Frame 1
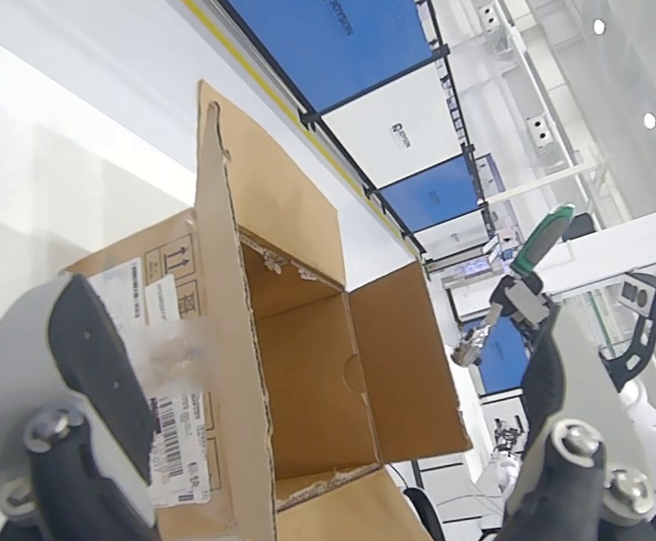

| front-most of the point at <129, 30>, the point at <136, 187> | The point at <136, 187> |
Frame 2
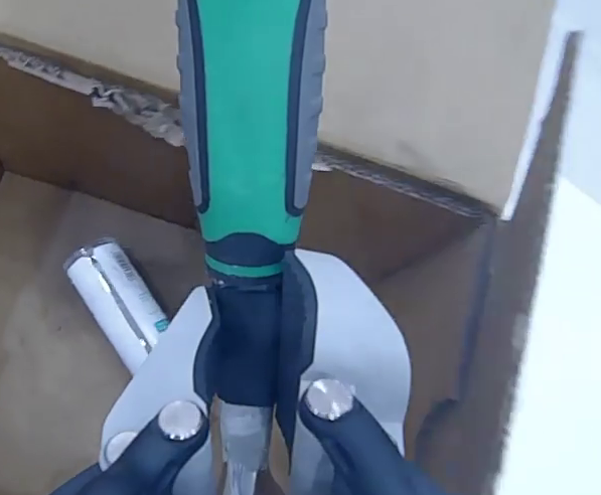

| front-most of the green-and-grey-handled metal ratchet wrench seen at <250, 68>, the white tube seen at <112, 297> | The green-and-grey-handled metal ratchet wrench |
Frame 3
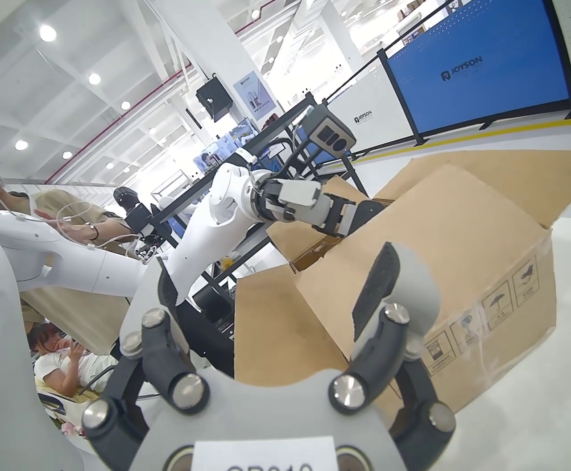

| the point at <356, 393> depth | 6cm |
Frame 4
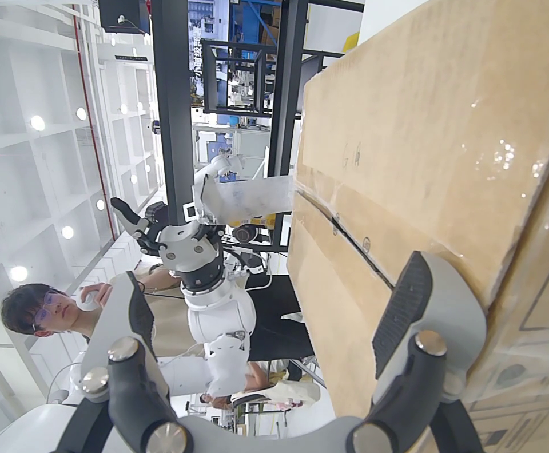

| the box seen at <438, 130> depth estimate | 10cm |
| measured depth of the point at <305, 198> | 30cm |
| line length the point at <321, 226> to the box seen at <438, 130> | 15cm |
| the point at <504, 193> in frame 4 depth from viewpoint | 7cm |
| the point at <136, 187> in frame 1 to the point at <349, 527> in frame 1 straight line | 44cm |
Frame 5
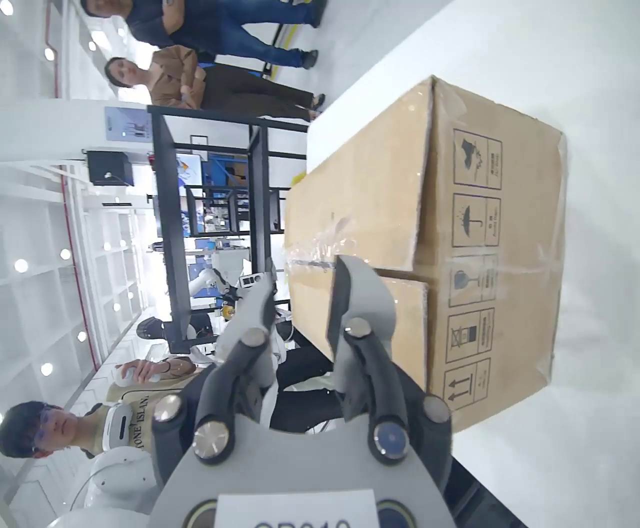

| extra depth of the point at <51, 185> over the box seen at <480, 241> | 367cm |
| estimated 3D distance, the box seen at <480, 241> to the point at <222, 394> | 18cm |
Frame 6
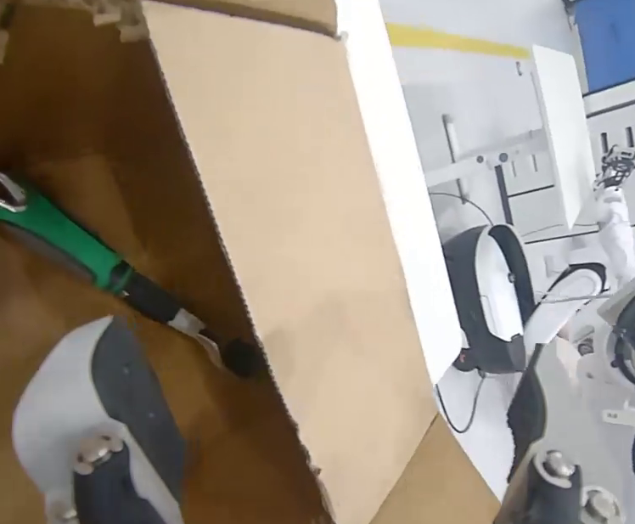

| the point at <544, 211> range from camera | 271cm |
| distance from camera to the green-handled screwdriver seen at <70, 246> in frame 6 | 25cm |
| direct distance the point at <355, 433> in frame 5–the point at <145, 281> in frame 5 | 626cm |
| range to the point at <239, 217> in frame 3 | 36cm |
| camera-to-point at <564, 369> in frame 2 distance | 41cm |
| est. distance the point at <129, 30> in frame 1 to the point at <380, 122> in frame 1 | 221cm |
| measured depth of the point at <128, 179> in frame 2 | 31cm |
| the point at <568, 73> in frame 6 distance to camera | 163cm |
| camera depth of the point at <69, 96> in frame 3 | 371cm |
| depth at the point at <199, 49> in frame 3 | 329cm |
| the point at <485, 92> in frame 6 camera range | 289cm |
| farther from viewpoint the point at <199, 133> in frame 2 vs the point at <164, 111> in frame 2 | The point at <164, 111> in frame 2 |
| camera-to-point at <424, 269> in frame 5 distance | 16cm |
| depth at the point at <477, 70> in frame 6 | 281cm |
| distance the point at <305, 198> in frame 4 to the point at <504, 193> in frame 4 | 23cm |
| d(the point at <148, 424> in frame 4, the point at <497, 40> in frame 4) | 13cm |
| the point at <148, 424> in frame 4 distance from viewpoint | 6cm |
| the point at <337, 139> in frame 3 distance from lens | 26cm |
